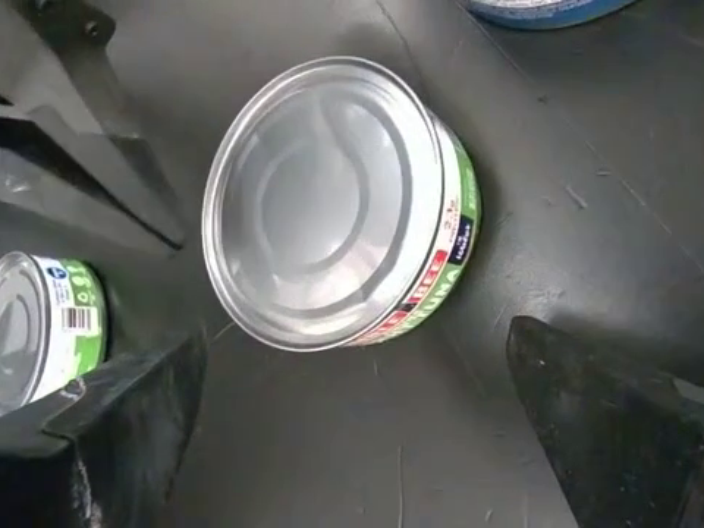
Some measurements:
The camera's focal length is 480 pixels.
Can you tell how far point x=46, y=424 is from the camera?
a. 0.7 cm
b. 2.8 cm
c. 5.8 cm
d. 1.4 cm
c

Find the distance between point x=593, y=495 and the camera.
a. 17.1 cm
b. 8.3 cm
b

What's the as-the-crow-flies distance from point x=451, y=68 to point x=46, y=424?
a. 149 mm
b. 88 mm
a

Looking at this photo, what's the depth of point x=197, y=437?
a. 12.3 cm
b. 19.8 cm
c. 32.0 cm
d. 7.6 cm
b

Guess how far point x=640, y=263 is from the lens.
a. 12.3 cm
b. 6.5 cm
a

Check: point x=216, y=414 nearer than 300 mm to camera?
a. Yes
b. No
a

